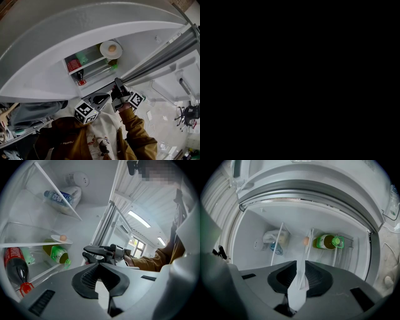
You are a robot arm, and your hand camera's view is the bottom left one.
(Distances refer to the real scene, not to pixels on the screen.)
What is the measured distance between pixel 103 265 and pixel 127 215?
2797 mm

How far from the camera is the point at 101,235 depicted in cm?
36.3

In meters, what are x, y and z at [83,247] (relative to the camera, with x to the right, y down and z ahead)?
(-0.129, 0.063, 0.357)

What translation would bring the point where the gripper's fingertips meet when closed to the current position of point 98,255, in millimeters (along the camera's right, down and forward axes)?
(-22, 76, 256)

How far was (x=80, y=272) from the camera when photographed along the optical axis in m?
0.07

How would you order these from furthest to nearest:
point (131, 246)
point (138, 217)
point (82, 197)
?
point (131, 246) → point (138, 217) → point (82, 197)

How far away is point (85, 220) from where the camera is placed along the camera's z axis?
1.178 feet

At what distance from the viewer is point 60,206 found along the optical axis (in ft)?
0.74

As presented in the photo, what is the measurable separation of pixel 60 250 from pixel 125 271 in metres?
0.37

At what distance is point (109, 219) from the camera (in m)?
0.37

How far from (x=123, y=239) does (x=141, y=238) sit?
157.29 inches

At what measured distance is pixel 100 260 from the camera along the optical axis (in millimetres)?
180

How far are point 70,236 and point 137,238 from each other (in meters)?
4.28

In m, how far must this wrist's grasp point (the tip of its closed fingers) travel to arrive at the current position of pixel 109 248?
0.08

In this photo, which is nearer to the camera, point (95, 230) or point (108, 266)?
point (108, 266)

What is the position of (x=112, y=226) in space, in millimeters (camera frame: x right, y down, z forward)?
(108, -111, 379)

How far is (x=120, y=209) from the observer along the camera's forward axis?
194.5 cm

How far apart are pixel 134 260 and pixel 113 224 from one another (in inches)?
12.27

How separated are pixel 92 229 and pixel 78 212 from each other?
0.672 feet

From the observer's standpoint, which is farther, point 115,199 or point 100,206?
point 115,199

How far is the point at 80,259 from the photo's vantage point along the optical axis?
1.163 feet

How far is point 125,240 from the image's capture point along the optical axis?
1.890 ft

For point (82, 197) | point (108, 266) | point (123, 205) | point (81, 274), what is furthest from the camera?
point (123, 205)

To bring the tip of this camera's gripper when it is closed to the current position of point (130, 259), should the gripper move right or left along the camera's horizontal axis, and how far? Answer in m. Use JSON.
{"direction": "right", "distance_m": 0.098}

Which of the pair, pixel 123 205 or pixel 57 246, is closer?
pixel 57 246

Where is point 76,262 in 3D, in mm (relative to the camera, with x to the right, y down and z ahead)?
(-194, 194, 352)

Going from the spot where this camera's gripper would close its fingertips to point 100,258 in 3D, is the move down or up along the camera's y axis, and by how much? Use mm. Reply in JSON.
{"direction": "down", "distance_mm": 103}
